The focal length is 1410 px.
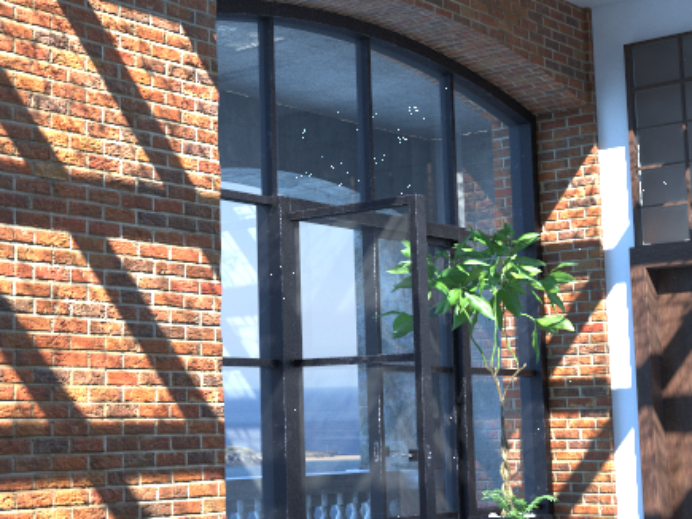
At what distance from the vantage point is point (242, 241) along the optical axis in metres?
7.01

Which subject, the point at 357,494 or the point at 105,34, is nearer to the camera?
the point at 105,34

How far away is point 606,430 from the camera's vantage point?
8941mm

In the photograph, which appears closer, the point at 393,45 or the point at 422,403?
the point at 422,403

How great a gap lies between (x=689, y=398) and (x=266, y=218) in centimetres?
310

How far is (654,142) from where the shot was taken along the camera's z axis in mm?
8920

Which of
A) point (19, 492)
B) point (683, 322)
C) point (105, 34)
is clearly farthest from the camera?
point (683, 322)

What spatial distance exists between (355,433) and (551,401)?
259 centimetres

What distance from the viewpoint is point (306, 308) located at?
7.14 m

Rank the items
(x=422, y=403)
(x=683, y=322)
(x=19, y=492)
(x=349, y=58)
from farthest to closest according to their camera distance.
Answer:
(x=683, y=322), (x=349, y=58), (x=422, y=403), (x=19, y=492)

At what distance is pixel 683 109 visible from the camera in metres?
8.81

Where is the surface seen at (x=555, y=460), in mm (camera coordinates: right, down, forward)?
(1306, 1267, 9125)

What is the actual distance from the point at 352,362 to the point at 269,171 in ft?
3.53

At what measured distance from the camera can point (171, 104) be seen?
596 cm

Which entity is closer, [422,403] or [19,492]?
[19,492]

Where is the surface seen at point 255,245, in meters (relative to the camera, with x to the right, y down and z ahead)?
(-0.46, -0.07, 7.08)

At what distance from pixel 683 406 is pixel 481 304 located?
6.25ft

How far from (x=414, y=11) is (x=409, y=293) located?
1.81m

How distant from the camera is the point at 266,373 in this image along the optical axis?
706 centimetres

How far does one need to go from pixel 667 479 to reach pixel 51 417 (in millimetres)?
4723

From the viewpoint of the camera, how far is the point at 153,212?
581cm

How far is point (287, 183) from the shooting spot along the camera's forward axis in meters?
7.34

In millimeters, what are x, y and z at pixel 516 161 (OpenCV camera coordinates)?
(1083, -632, 9307)
